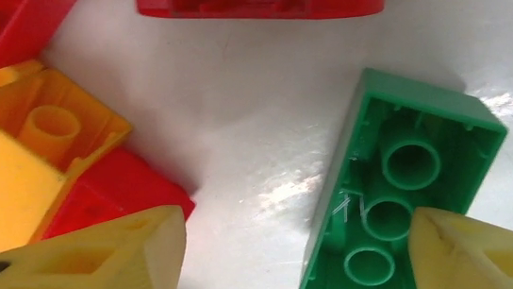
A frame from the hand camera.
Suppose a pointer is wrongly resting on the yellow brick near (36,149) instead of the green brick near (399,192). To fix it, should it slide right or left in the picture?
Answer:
Right
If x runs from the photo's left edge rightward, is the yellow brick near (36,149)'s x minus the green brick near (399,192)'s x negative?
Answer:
Yes
